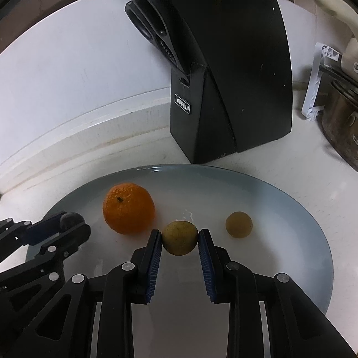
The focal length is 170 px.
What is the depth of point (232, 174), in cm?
16.0
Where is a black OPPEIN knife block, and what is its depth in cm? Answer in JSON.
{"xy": [229, 91], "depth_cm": 13.2}
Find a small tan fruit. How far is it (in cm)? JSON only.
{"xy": [239, 224], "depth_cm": 13.4}
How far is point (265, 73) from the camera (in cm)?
12.3
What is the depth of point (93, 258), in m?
0.145
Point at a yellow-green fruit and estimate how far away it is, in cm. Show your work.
Location: (180, 237)
Edge pixels: (179, 220), (179, 255)
Span in pixels = 255 − 220 = 35 px
Actual span ≈ 2.5 cm
Distance = focal length × actual span ÷ span in pixels = 170 × 2.5 ÷ 35 = 12.1 cm
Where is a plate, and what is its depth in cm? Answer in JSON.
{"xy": [315, 228], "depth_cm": 11.3}
